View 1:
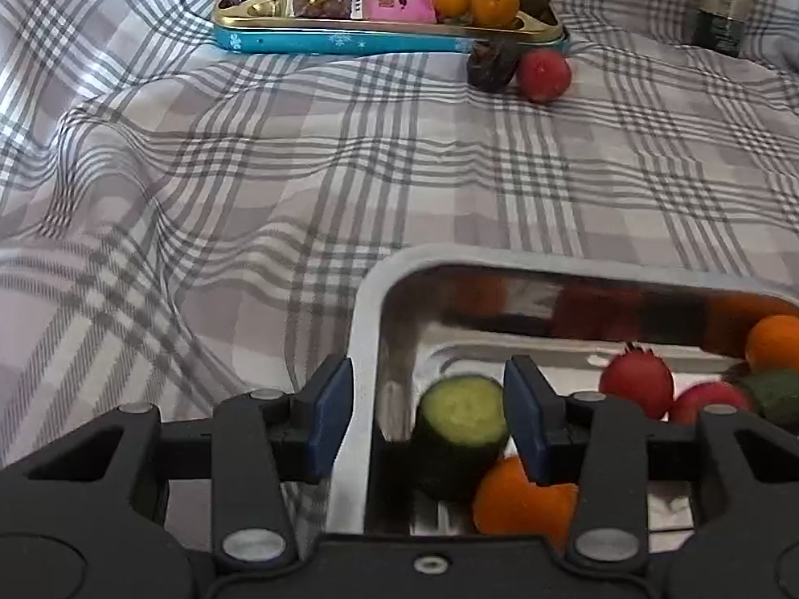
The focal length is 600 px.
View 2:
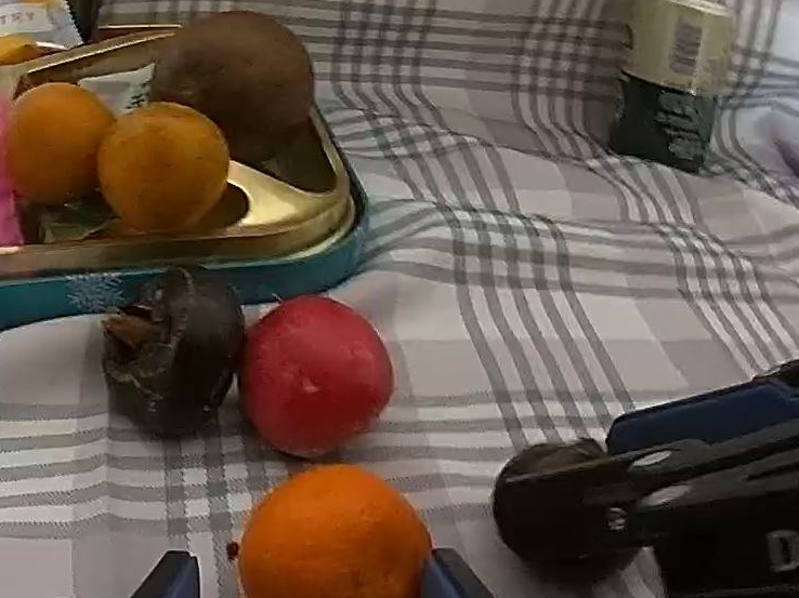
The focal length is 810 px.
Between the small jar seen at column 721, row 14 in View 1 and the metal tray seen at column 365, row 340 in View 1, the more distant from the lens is the small jar.
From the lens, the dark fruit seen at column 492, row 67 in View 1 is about 43.1 cm away.
